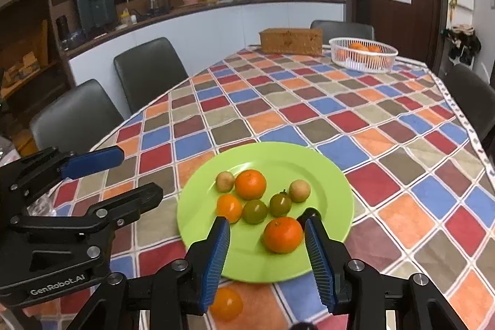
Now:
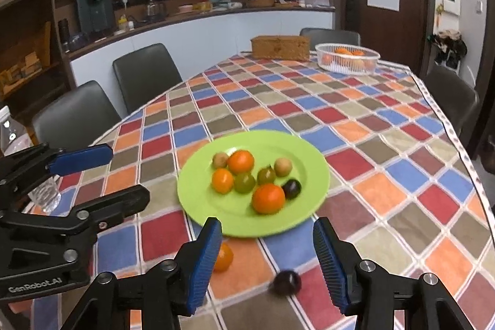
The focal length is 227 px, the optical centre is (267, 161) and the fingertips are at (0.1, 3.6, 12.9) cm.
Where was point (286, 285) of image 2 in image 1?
out of view
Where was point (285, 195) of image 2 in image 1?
[302, 228]
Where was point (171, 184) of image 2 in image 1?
[171, 207]
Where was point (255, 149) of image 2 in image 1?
[267, 168]
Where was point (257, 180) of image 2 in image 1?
[270, 207]
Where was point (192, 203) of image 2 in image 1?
[193, 233]
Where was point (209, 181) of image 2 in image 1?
[213, 208]
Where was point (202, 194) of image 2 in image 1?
[205, 224]
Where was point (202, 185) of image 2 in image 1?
[205, 213]
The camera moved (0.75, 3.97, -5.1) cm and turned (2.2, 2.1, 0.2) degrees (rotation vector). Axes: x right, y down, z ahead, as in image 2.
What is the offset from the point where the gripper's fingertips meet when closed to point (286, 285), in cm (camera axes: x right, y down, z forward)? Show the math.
Match in image 1: out of view, so can't triangulate
Estimated depth ~ 19.2 cm
Right of the camera ~ 1.8 cm
Down from the camera ~ 11.8 cm
Offset = (right, down, depth) - fingertips = (1.8, 11.8, 19.2) - (0.1, 3.6, 12.9) = (1.7, 8.2, 6.3) cm
Is that point where the fingertips would close? no
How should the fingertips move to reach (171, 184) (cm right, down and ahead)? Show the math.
Match in image 1: (171, 207)
Lens distortion: too large to triangulate
Estimated depth ~ 33.8 cm
Right of the camera ~ -15.3 cm
Down from the camera ~ 3.6 cm
Offset = (right, down, depth) - fingertips = (-15.3, 3.6, 33.8) - (0.1, 3.6, 12.9) = (-15.4, 0.0, 20.9) cm
Is that point where the fingertips would close? no
